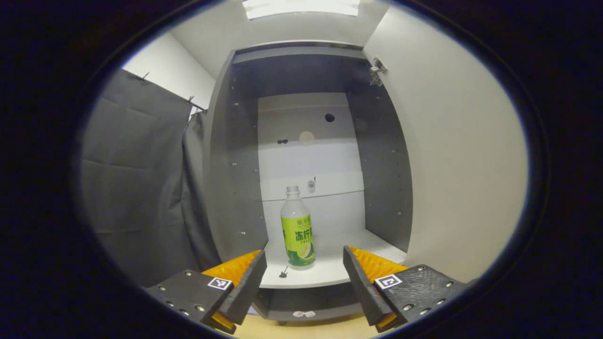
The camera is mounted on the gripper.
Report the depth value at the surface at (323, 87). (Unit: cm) From the viewpoint of this photo, the surface at (323, 87) is 47.7 cm away.
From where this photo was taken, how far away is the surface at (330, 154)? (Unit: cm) From where the picture was taken, the surface at (330, 154) is about 50.3 cm away.
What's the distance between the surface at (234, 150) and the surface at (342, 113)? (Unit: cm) Taking depth into account, the surface at (234, 150) and the surface at (342, 113) are 42.8 cm apart.
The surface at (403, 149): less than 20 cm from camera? no
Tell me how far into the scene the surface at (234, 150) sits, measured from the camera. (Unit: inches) From where the picture was taken, the surface at (234, 150) is about 11.7 in away.
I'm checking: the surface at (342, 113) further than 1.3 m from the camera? no
